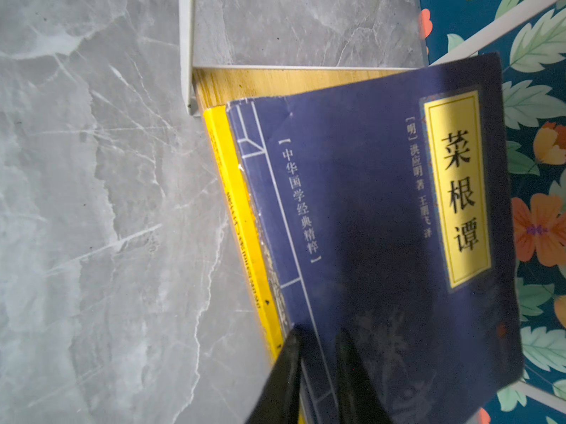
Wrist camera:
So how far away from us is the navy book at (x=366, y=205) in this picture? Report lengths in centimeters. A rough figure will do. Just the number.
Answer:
10
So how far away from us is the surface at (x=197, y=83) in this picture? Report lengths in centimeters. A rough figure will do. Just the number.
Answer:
13
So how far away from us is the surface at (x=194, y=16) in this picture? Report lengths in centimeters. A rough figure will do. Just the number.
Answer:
8
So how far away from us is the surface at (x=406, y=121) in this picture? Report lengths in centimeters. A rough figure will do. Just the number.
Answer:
10
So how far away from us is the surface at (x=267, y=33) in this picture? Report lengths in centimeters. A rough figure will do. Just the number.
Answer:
18
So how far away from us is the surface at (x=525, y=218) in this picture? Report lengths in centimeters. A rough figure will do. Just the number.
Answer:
22
